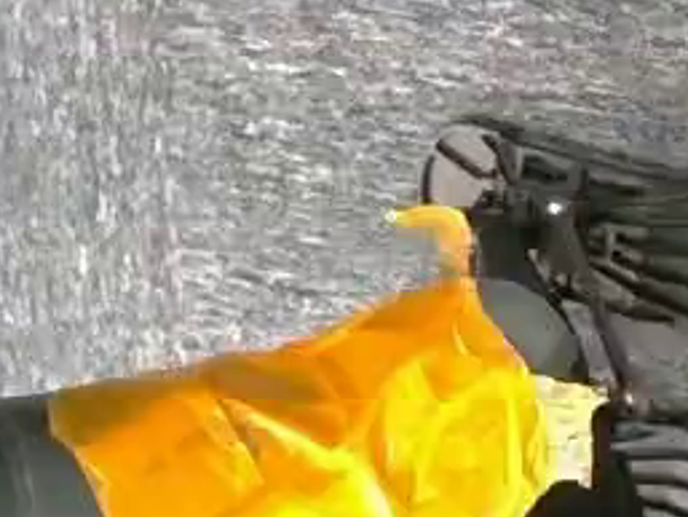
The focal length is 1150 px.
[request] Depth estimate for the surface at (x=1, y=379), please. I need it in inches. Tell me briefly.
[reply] 41.9 inches.
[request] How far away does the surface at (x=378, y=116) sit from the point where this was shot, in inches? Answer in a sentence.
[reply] The depth is 30.3 inches.
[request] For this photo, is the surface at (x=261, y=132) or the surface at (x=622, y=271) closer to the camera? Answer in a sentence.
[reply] The surface at (x=622, y=271) is closest.
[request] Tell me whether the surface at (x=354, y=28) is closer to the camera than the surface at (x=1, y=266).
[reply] Yes
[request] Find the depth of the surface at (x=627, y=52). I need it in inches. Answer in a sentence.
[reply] It's about 26.2 inches away.
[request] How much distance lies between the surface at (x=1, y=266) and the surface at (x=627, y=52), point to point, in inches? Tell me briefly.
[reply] Best guess: 22.6 inches.
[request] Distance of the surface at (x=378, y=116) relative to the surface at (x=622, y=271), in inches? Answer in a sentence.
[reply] I'd say 7.6 inches.
